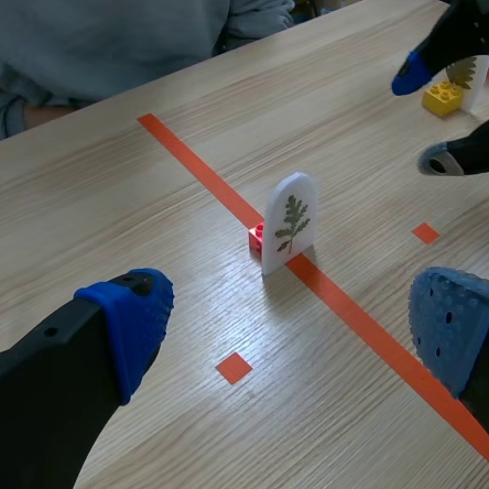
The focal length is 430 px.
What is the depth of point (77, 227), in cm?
41.2
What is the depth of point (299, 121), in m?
0.508
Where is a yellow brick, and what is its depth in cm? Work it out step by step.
Position in the image: (441, 98)
Edges: (437, 85), (450, 113)
Span in pixels = √((450 − 437)² + (113 − 85)²) = 31 px
Physical span ≈ 3.6 cm
Depth = focal length × physical span ÷ span in pixels = 430 × 3.6 ÷ 31 = 49.9 cm
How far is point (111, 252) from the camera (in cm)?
39.2
